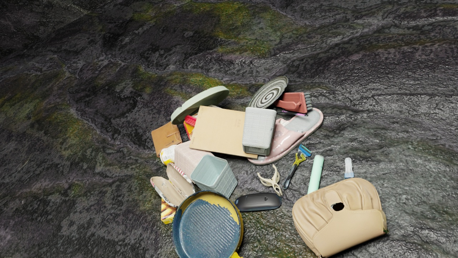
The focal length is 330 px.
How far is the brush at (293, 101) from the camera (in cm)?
105.2
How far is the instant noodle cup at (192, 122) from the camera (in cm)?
112.1
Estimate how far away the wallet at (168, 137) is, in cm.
120.7
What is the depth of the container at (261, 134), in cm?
95.3
